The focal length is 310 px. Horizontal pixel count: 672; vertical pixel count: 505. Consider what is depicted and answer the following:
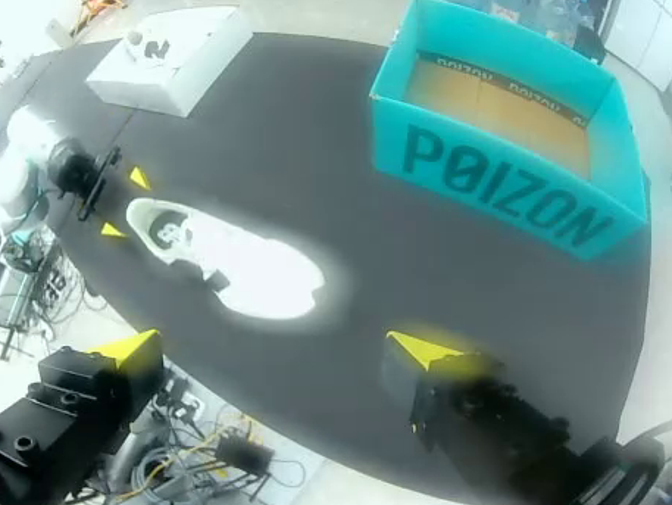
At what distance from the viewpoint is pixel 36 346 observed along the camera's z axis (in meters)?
1.206

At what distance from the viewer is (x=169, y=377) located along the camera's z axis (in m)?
0.989

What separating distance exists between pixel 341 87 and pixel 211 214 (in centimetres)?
33.3

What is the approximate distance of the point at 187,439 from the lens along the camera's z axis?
0.935 meters

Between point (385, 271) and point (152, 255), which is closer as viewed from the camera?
point (385, 271)

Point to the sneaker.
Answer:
(236,262)

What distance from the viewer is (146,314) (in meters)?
0.435

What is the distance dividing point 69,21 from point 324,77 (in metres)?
4.861

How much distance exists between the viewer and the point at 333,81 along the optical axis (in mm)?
529

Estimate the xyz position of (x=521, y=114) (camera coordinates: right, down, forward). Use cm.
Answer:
(36.0, -23.9, 46.3)

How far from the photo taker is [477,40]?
0.416 metres

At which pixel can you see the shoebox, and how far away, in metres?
(493, 184), 0.361 metres

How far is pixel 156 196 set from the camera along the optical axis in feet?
1.637

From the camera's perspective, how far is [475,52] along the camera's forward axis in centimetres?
44.3

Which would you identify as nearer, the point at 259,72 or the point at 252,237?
the point at 252,237

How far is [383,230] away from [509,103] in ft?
1.184

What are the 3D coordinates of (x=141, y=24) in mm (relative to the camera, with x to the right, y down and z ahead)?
(-522, -650, 573)

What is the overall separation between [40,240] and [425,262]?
7.102ft
